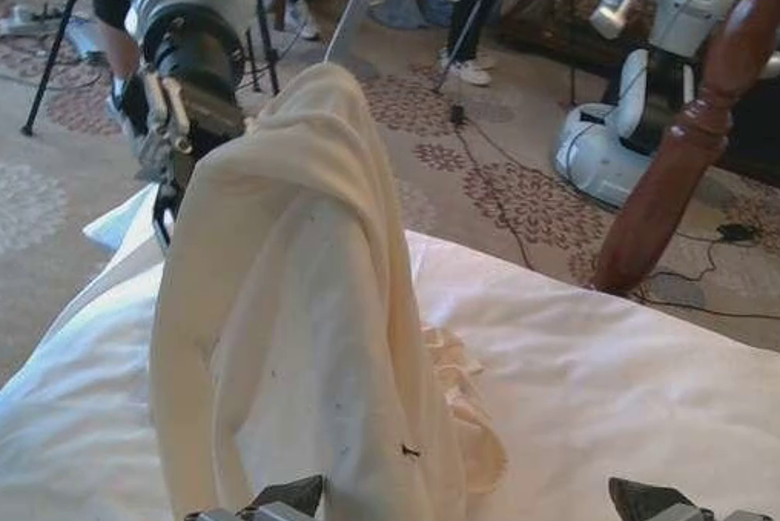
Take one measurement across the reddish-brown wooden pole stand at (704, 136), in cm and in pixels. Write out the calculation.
True size ≈ 8.0 cm
Edges: (675, 121), (724, 147)
Size in pixels = √((724 − 675)² + (147 − 121)²) = 55 px
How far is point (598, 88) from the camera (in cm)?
342.4
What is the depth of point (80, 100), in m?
2.063
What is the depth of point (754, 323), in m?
2.169
